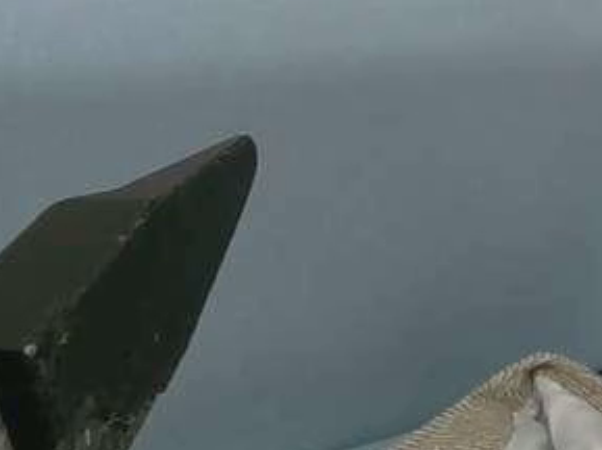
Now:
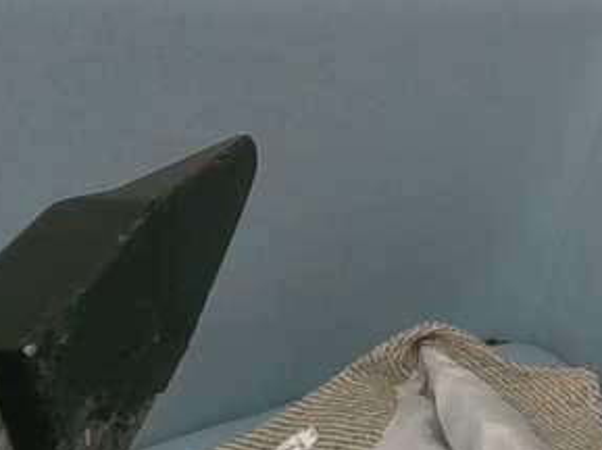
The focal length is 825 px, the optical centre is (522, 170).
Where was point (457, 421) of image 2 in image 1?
[569, 446]
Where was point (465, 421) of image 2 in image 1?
[577, 446]
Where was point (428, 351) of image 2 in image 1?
[541, 379]
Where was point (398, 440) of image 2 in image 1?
out of view
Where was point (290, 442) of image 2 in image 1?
out of view
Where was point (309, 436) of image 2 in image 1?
out of view
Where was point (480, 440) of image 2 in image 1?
out of view
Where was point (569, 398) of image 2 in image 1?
out of view
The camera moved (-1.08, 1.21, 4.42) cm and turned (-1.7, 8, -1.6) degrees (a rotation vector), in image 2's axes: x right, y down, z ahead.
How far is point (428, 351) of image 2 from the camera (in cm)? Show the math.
Match in image 1: (541, 379)
Lens distortion: small
With the camera's turn undone = (541, 379) rotated by (1.7, -8, 1.6) degrees = (420, 353)
Parallax in x = 420 - 428 = -8 px, too small to triangulate
Depth by eye ≈ 55.6 cm
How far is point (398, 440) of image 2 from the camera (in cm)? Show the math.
Match in image 1: out of view, so can't triangulate
Depth by eye ≈ 52.6 cm
